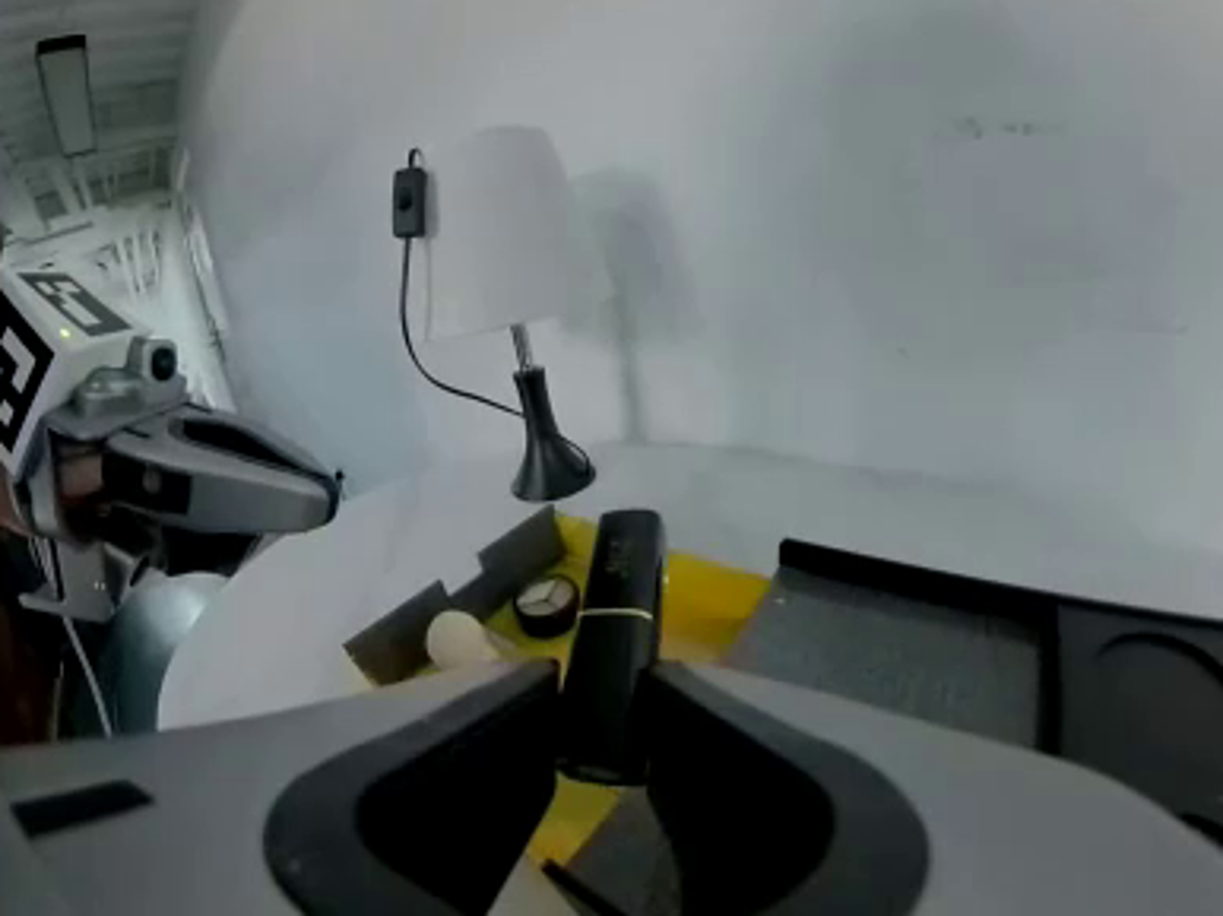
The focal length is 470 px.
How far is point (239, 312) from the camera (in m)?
2.054
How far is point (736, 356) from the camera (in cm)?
50.9
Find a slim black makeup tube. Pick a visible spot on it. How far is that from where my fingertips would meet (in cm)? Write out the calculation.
Where the fingertips would meet: pixel (582, 653), depth ≈ 10.7 cm
Slim black makeup tube: pixel (619, 575), depth ≈ 13.0 cm
Forward = object depth - fingertip depth = 13.0 - 10.7 = 2.3 cm
Right of the fingertips ≈ 0.9 cm
Down from the fingertips ≈ -1.2 cm
Straight-line distance = sqrt(forward^2 + right^2 + down^2) = sqrt(2.3^2 + 0.9^2 + (-1.2)^2) = 2.7 cm
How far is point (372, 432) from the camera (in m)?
1.282
